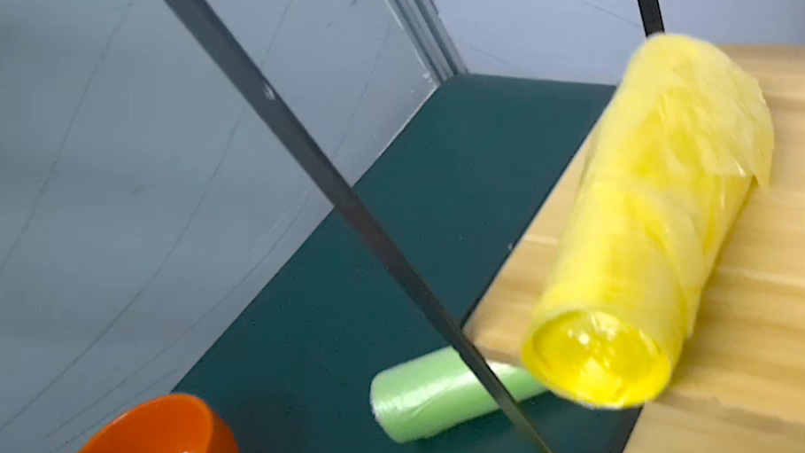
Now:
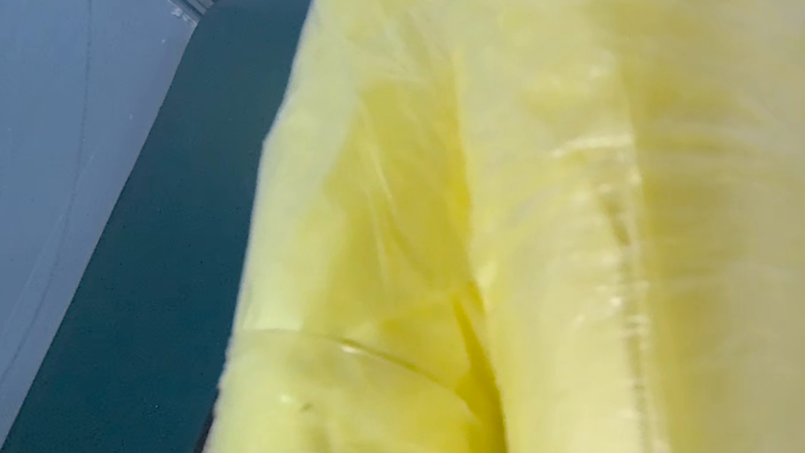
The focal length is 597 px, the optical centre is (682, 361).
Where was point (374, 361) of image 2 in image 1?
[659, 184]
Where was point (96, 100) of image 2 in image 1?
[358, 119]
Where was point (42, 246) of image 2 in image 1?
[290, 206]
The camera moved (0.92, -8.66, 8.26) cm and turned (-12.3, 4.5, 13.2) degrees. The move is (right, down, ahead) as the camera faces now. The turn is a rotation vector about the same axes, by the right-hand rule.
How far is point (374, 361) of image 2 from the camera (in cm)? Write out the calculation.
Same point in image 1: (659, 184)
Lens distortion: small, but non-square pixels can throw off triangulation
Estimated depth ≈ 9.1 cm
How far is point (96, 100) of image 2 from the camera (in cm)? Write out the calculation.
Same point in image 1: (358, 119)
Lens distortion: small, but non-square pixels can throw off triangulation
Estimated depth ≈ 47.8 cm
